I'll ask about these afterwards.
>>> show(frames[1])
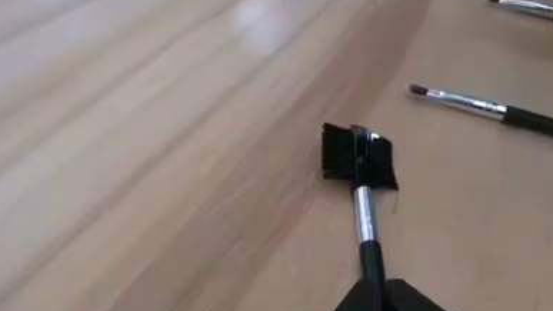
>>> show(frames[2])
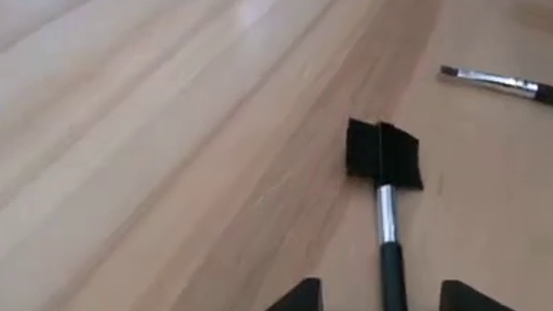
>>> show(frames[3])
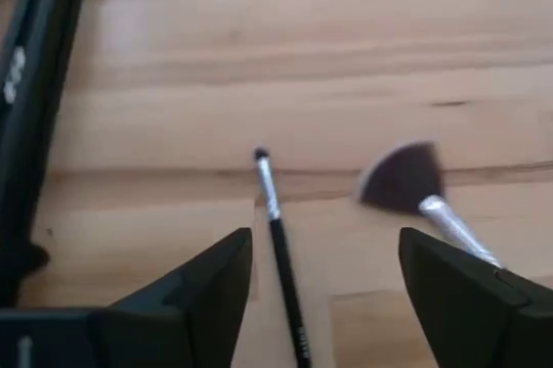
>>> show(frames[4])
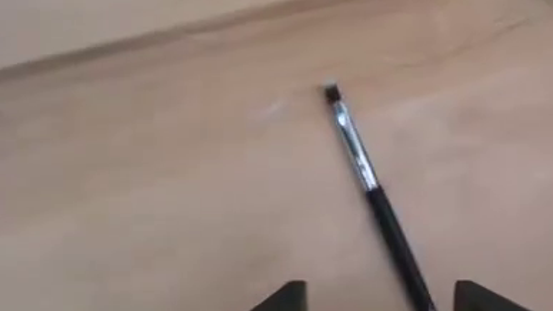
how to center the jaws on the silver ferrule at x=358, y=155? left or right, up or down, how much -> left by 0.2 in / up by 0.9 in
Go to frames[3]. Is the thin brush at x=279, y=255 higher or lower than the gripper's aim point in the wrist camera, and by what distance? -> down by 0.8 in
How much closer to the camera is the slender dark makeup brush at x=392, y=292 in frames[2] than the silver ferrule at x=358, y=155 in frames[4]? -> 1.8 in
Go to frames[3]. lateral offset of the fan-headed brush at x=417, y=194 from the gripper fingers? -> right by 1.8 in
